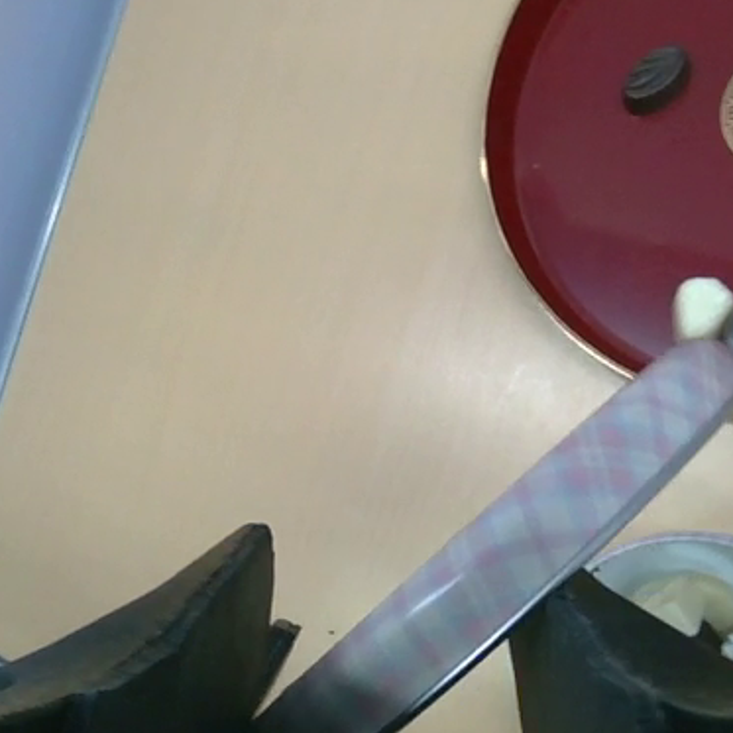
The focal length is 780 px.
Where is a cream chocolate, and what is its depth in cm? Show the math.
Location: (696, 309)
Edges: (673, 308), (732, 308)
Span in pixels = 732 - 673 = 59 px
True span ≈ 2.6 cm
Distance = focal length * true span / span in pixels = 780 * 2.6 / 59 = 34.4 cm
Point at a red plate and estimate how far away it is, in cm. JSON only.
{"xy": [610, 219], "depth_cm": 39.0}
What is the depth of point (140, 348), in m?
0.515
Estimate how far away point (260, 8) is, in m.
0.504
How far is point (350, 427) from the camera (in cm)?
44.3
